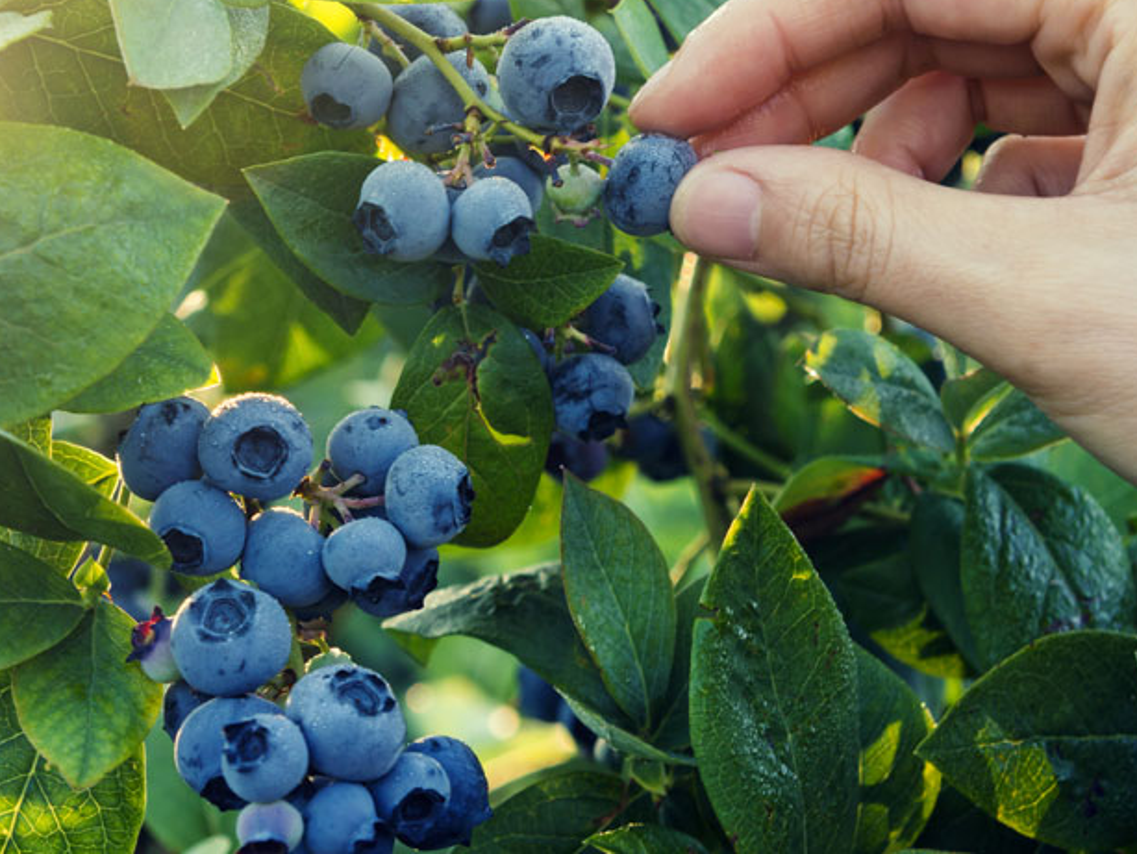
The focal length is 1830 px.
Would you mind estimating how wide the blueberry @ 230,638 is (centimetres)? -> Roughly 1.6 centimetres.
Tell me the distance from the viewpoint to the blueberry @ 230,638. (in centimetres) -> About 25.5 centimetres from the camera.
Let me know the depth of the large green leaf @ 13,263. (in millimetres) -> The large green leaf @ 13,263 sits about 235 millimetres away.
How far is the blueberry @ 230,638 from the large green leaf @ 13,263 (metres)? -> About 0.060 metres, straight-line.
